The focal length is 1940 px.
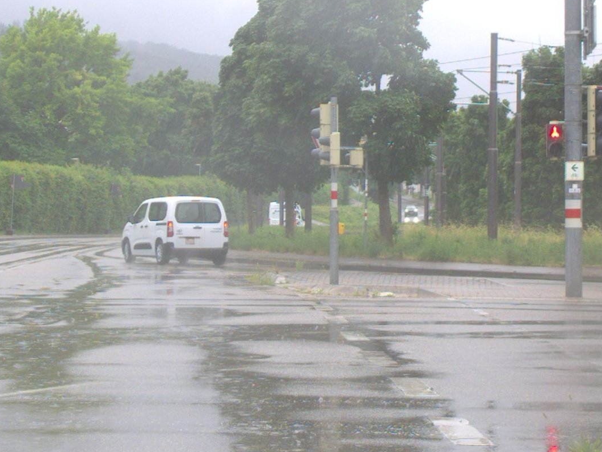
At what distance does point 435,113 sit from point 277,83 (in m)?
4.39

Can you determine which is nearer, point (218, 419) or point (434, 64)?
point (218, 419)

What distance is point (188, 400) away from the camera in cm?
1470

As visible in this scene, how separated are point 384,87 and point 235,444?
4131 cm

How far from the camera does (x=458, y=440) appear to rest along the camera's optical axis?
40.3ft

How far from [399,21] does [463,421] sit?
39.9 metres

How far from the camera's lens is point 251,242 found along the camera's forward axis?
6233cm

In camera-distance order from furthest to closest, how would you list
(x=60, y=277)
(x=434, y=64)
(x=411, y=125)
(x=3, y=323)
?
(x=434, y=64), (x=411, y=125), (x=60, y=277), (x=3, y=323)

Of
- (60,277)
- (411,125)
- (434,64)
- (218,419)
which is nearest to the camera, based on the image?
(218,419)

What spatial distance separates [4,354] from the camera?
18851 mm

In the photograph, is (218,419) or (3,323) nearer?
(218,419)

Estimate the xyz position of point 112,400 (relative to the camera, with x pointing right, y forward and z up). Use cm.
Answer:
(-139, 1427, -128)

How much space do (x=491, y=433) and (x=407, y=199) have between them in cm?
4283

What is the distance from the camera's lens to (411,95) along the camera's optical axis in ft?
172

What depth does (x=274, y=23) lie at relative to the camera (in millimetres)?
64341

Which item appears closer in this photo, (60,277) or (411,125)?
(60,277)

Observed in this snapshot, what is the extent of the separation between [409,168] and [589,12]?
2218cm

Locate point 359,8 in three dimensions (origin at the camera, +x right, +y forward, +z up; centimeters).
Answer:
(158, 5288, 586)

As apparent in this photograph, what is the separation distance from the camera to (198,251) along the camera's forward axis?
164 ft

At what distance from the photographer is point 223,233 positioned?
50.1 meters

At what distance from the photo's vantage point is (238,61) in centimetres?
6489

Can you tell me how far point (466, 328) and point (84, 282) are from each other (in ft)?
45.4

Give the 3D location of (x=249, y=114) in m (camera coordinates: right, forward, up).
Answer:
(-1.68, 63.77, 3.61)
